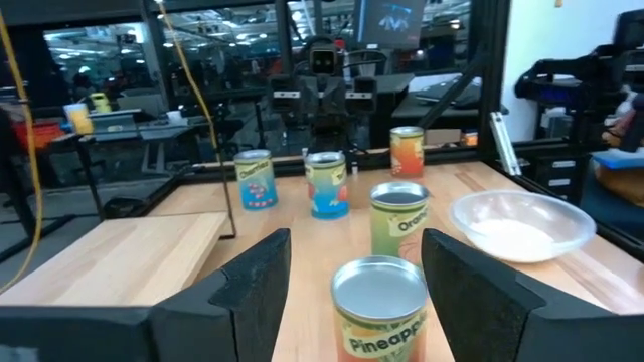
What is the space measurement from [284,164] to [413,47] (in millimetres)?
769

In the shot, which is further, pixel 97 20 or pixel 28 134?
pixel 97 20

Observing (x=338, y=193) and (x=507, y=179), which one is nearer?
(x=338, y=193)

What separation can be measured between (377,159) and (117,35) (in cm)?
339.9

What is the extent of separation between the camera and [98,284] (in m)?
0.339

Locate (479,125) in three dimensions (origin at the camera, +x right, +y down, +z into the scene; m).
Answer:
(0.352, -0.135, 0.738)

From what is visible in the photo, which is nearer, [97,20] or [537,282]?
[537,282]

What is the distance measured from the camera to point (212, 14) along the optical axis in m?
3.136

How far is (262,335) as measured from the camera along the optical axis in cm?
7.6

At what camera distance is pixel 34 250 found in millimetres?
2391

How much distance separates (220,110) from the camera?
340.2cm

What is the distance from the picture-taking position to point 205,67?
328.9 centimetres

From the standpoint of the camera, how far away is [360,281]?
22.8 centimetres

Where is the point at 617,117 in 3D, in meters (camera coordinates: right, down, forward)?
(0.663, -0.153, 0.730)

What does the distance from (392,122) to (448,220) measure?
613mm

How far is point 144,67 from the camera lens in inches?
125.84

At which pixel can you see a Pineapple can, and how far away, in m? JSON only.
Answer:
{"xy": [381, 301], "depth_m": 0.208}

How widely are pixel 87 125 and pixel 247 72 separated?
172.2 cm
